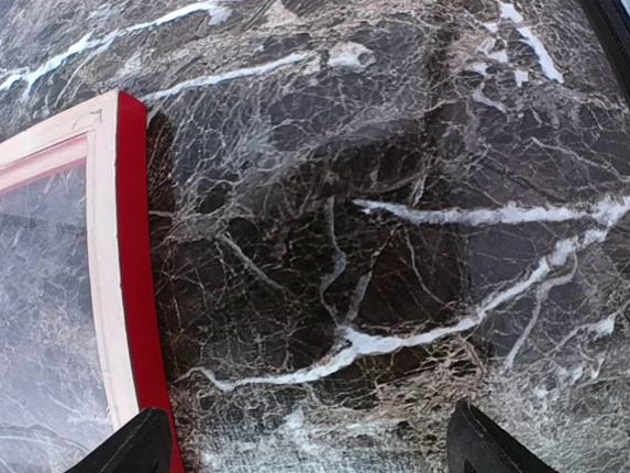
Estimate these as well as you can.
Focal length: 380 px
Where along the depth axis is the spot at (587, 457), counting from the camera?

10.1 centimeters.

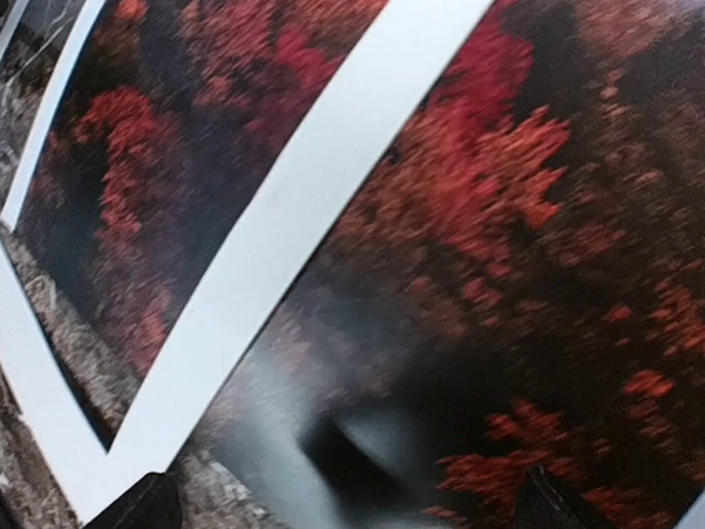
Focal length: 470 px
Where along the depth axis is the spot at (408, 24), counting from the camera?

11.3 centimeters.

